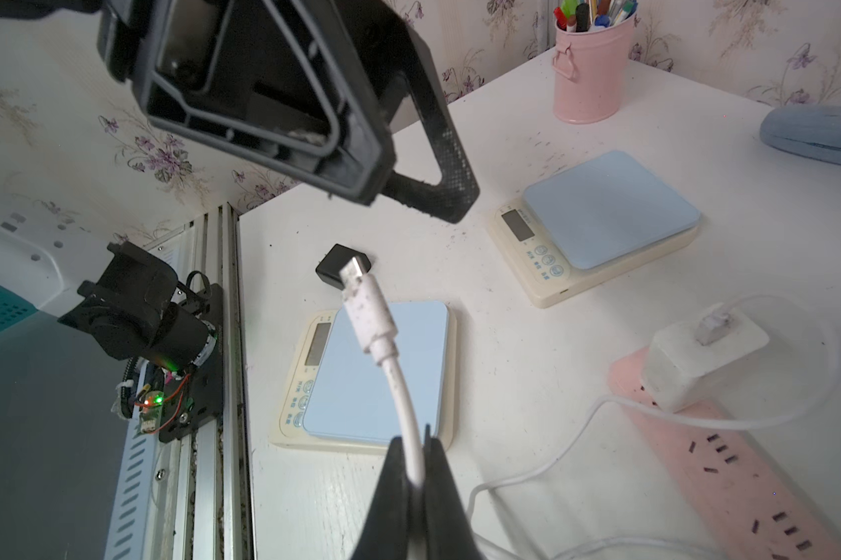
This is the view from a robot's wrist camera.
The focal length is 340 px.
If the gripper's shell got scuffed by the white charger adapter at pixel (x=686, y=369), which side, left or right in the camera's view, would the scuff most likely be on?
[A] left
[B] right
[B] right
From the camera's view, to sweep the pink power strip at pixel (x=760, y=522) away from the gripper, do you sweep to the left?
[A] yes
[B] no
[B] no
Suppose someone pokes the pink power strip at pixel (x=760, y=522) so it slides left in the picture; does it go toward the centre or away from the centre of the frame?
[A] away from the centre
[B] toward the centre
[B] toward the centre
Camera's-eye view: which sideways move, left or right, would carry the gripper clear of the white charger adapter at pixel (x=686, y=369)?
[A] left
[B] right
[A] left
